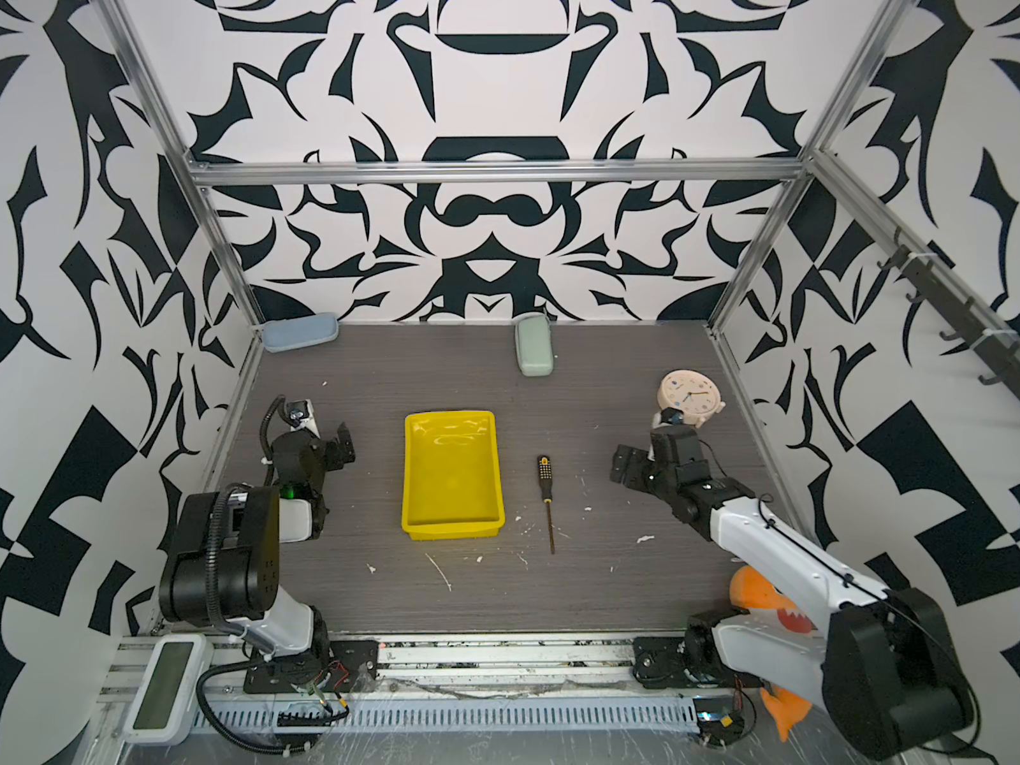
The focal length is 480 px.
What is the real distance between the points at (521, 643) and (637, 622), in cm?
19.7
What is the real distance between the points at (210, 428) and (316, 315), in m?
0.366
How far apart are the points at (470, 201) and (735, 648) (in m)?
0.884
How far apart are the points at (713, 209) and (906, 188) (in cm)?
33.6
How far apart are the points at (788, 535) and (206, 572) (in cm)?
59.3
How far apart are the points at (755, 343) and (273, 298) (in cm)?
116.7
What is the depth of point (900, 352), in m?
0.753
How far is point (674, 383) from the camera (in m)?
1.087
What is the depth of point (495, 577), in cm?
84.4
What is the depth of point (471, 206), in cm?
103.0
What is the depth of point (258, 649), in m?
0.613
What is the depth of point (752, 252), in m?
1.099
